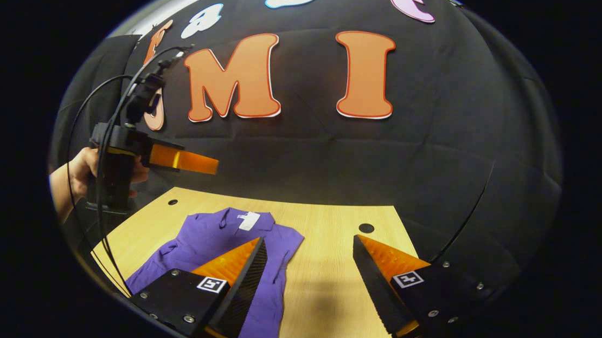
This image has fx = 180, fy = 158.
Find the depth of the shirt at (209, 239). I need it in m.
approx. 0.449 m

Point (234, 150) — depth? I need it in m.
approx. 0.590 m

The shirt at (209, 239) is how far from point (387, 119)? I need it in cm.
approx. 67.2 cm

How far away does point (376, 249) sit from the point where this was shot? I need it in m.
approx. 0.112 m

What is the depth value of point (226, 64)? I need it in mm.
approx. 404 mm

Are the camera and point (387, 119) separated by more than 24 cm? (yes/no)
yes

